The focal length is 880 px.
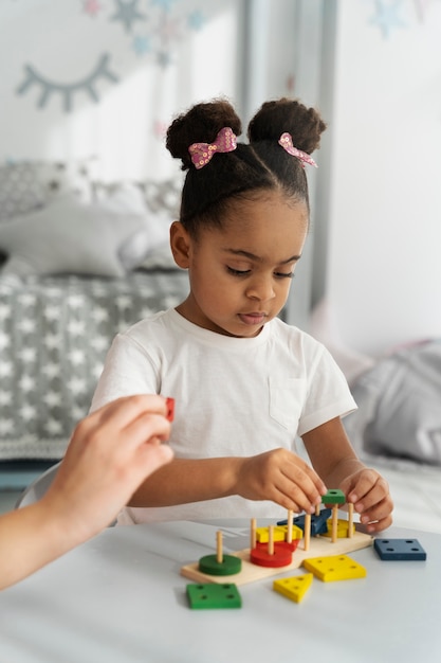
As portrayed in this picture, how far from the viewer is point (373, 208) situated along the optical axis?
10.4ft

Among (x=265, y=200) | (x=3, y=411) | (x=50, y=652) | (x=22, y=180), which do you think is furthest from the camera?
(x=22, y=180)

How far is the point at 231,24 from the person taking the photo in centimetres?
412

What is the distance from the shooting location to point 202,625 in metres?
0.70

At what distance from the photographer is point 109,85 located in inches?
160

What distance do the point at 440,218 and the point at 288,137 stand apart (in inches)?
78.6

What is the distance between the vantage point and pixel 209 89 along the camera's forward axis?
4.16m

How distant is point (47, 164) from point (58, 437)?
158 cm

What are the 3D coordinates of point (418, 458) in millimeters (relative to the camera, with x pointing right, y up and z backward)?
(606, -387, -2709)

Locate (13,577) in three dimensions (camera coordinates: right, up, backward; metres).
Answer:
(-0.16, -0.19, -0.68)

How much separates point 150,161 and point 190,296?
3.02 meters

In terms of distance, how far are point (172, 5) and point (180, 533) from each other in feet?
11.7

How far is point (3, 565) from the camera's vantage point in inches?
26.5

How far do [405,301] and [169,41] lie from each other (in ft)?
5.90

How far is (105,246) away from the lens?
3.12 m

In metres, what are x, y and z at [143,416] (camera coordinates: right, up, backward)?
(-0.06, -0.06, -0.65)

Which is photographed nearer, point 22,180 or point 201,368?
point 201,368

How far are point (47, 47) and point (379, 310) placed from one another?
6.49 feet

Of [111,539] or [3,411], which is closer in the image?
[111,539]

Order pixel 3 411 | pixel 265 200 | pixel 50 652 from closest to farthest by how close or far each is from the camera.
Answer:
pixel 50 652
pixel 265 200
pixel 3 411

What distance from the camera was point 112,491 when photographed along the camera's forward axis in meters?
0.63

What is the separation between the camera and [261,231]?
108cm
